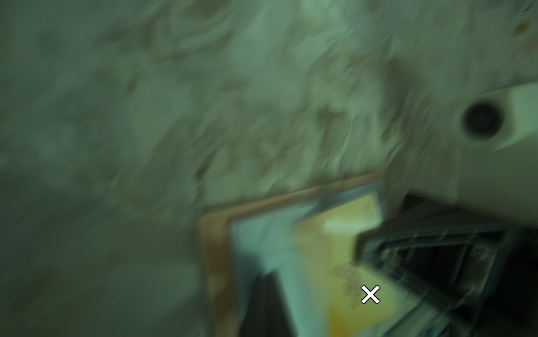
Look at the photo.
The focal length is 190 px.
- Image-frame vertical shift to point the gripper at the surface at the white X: down
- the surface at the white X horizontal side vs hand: right
